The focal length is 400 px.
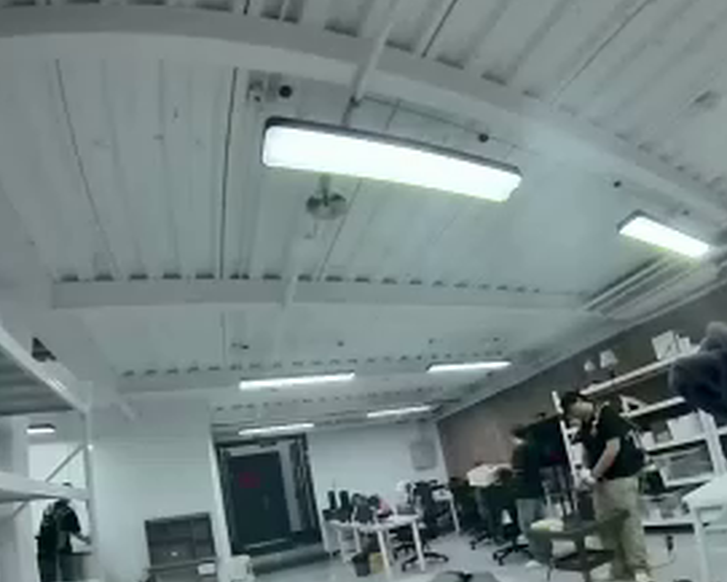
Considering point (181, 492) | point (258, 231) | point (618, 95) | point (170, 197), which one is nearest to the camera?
point (618, 95)

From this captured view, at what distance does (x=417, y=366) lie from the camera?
523.1cm

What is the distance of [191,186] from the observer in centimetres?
224.5

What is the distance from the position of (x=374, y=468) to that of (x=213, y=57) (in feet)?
18.665

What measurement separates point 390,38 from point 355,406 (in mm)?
4892

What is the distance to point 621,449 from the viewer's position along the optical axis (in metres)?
2.501

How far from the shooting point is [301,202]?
2.513 meters

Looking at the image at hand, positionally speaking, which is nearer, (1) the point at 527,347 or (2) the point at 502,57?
(2) the point at 502,57

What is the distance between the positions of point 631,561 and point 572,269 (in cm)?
277.5

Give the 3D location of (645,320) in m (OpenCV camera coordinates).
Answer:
(3.431, 0.239, 4.229)

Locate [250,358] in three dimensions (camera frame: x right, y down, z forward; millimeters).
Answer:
(-1297, 733, 4611)

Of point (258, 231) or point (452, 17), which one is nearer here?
point (452, 17)

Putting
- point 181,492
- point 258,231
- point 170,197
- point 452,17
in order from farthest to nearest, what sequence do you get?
1. point 181,492
2. point 258,231
3. point 170,197
4. point 452,17

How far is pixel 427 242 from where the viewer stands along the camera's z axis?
3074 millimetres

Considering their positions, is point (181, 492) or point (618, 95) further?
point (181, 492)

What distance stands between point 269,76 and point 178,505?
5.205 metres

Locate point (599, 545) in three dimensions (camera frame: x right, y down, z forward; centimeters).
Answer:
(193.3, 209.6, 254.5)

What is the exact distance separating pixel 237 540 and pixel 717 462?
6.472m

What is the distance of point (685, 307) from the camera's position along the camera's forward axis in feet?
12.306

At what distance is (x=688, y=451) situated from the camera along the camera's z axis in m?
3.016

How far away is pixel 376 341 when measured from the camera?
475.1cm

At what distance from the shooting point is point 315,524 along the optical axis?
5.829 m

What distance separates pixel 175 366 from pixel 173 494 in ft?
6.322
